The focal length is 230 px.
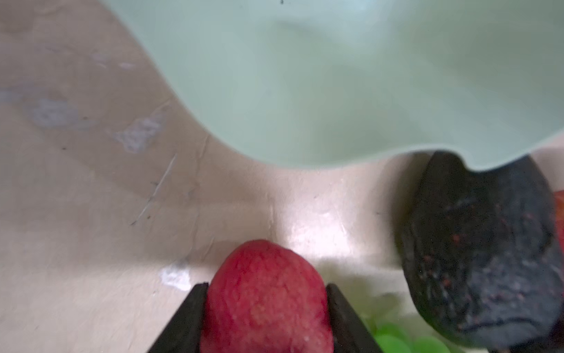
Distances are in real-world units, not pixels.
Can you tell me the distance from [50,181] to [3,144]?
0.076 ft

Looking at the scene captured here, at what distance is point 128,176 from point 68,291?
63 mm

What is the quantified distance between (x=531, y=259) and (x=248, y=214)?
118 millimetres

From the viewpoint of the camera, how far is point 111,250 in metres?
0.113

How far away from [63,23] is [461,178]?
0.185m

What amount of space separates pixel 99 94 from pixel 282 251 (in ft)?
0.340

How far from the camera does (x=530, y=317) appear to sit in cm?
10.1

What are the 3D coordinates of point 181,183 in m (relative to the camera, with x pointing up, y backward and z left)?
(-0.003, -0.114, 0.051)

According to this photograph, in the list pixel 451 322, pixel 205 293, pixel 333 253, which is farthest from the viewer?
pixel 333 253

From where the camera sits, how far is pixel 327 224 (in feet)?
0.452

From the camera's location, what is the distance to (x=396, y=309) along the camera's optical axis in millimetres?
163

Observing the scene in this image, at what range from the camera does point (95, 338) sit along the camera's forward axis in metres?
0.119

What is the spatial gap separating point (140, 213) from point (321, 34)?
0.392 feet

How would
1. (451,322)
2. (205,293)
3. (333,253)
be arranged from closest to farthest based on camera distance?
(205,293)
(451,322)
(333,253)

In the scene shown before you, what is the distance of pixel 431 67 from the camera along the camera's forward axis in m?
0.098

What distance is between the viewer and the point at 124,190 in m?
0.109

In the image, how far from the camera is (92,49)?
0.094 meters

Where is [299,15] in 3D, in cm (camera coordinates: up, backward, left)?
(7.0, -10.6, -0.8)

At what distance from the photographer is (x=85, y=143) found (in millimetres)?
100

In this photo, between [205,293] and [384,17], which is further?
[384,17]

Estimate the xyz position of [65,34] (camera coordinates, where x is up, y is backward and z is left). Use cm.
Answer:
(5.7, -9.0, 9.3)
